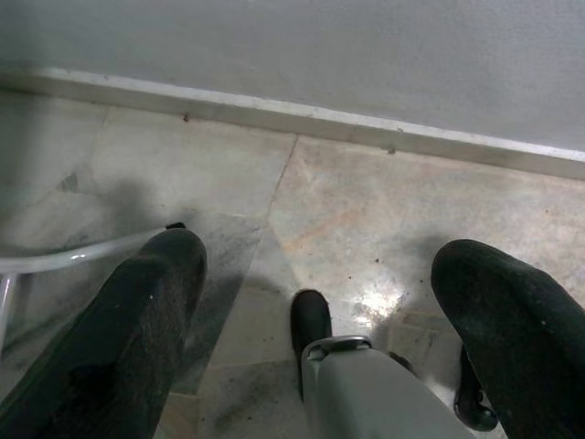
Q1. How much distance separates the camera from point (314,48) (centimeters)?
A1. around 45.9cm

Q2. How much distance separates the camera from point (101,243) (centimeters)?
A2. around 62.8cm

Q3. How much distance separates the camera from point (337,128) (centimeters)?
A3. around 65.4cm

